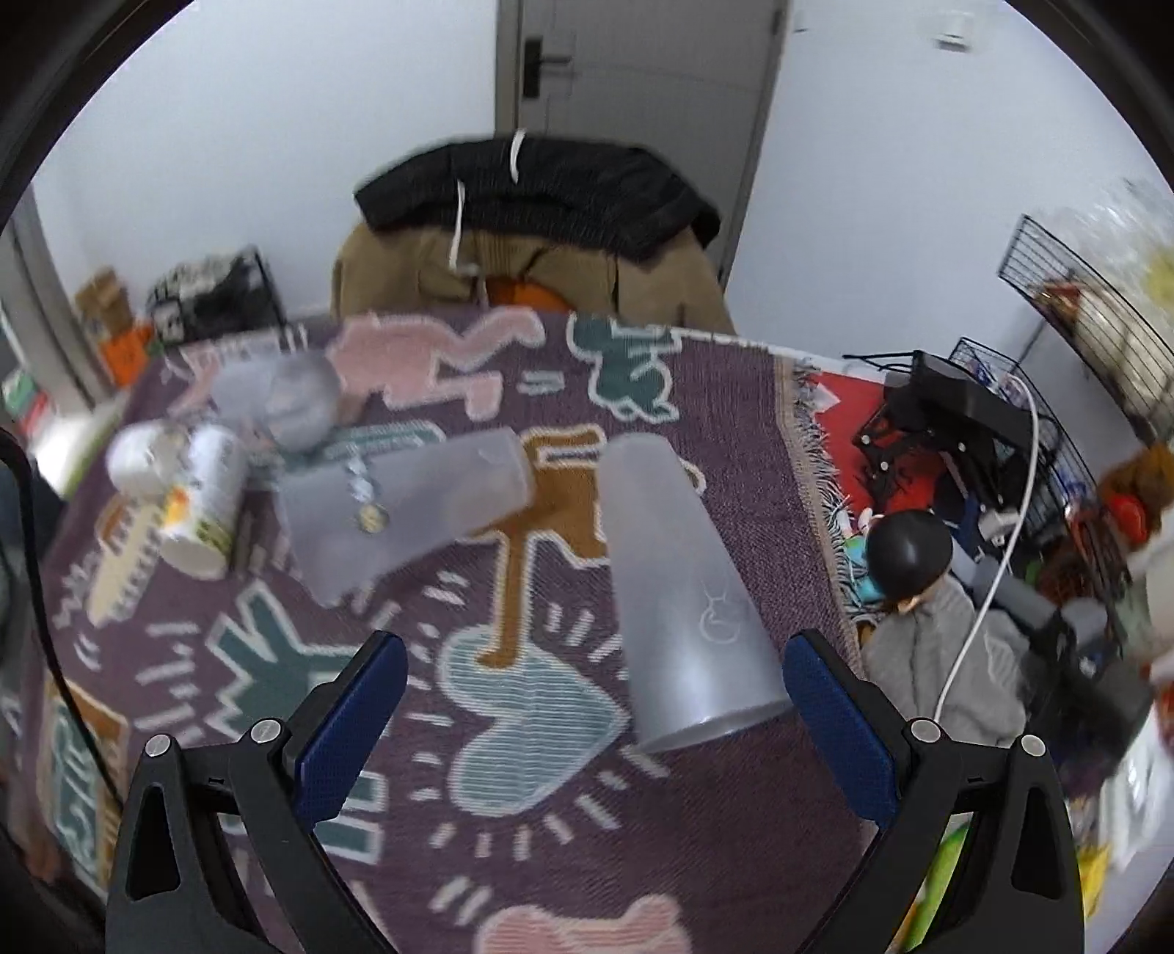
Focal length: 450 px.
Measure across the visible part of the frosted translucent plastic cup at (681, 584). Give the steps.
Physical size ≈ 6.8 cm
Endpoints: (614, 601), (736, 571)
Size in pixels = √((736 - 614)² + (601 - 571)²) = 126 px
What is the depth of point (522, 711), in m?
0.236
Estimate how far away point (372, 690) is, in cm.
8.6
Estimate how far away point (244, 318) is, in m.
1.288
